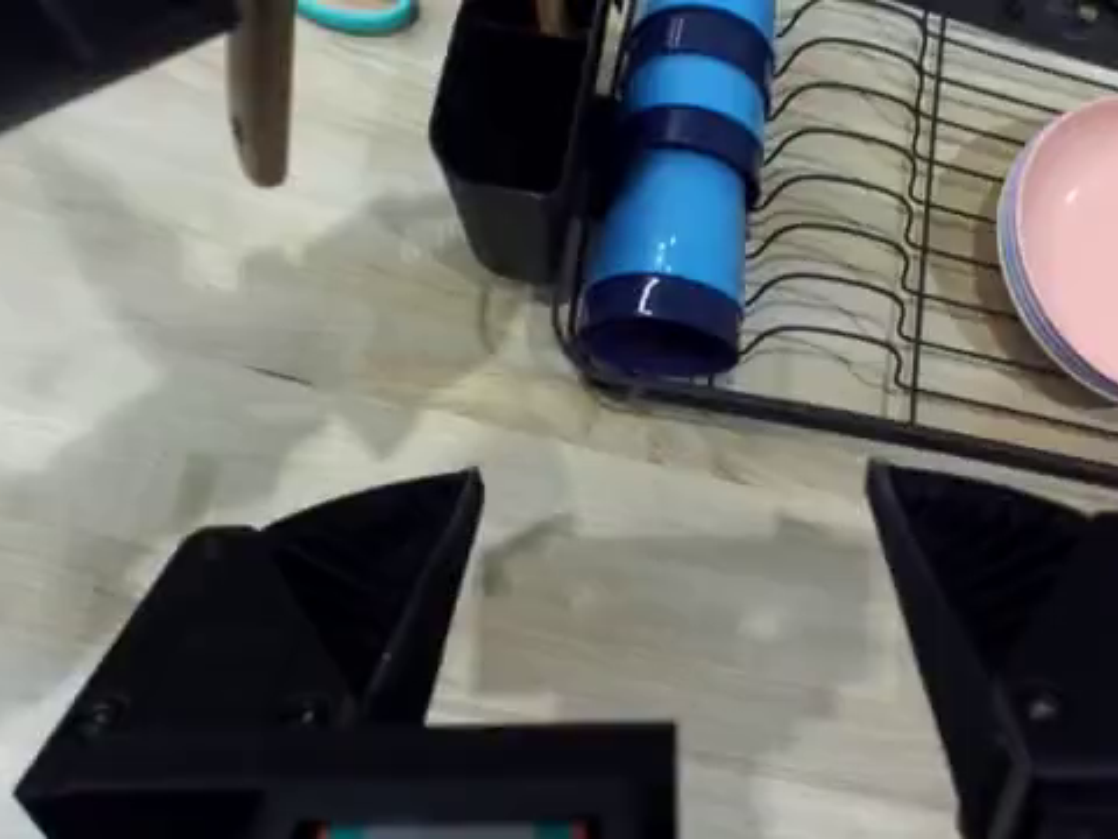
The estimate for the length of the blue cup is 10 cm.
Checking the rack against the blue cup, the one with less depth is the blue cup.
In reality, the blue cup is 7 cm wide.
